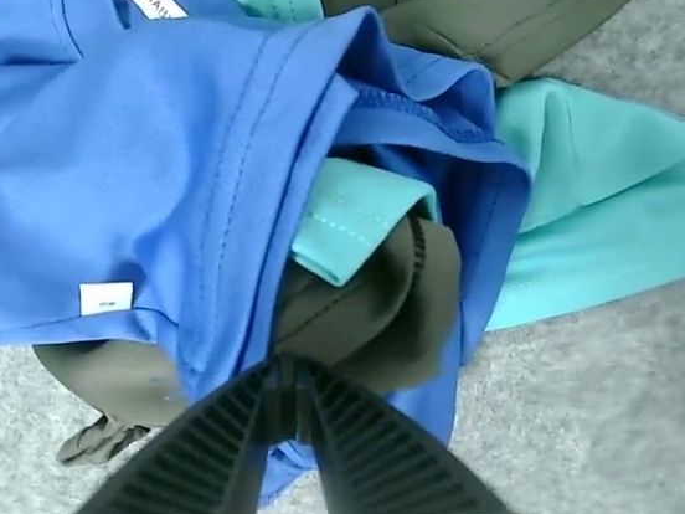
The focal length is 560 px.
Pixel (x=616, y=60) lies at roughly 204 millimeters from the camera.
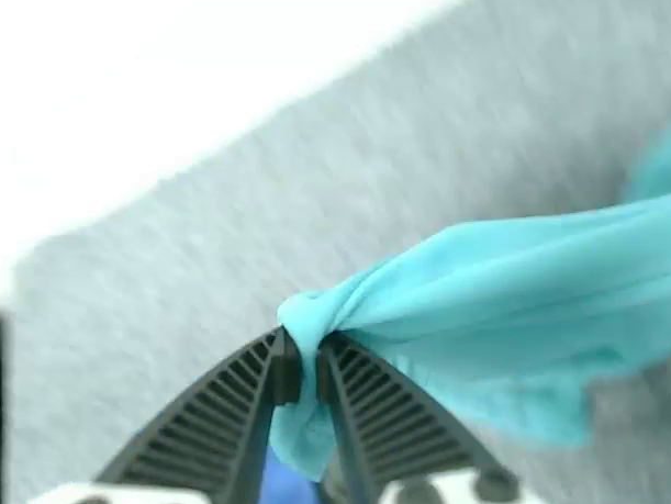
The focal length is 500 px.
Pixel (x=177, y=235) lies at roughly 406 millimeters from the camera.
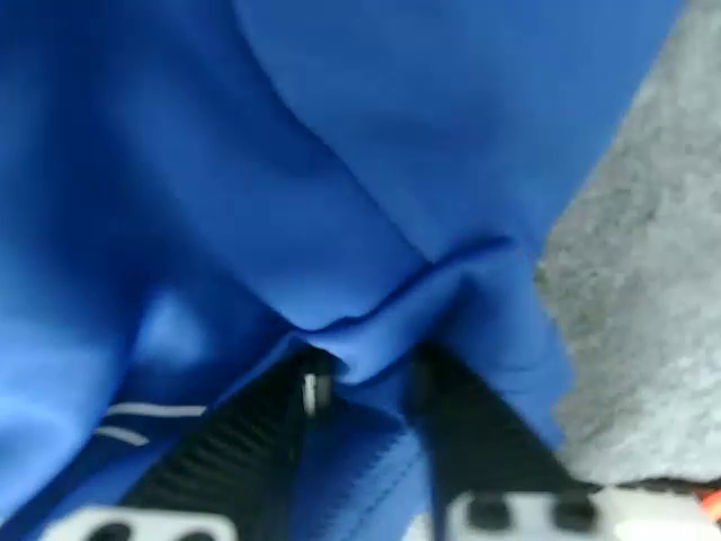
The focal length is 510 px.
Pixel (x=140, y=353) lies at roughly 117 millimeters from the camera.
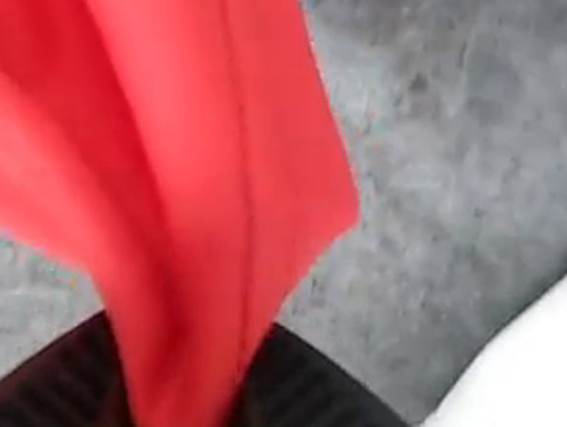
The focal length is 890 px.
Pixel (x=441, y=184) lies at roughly 205 millimeters from the camera.
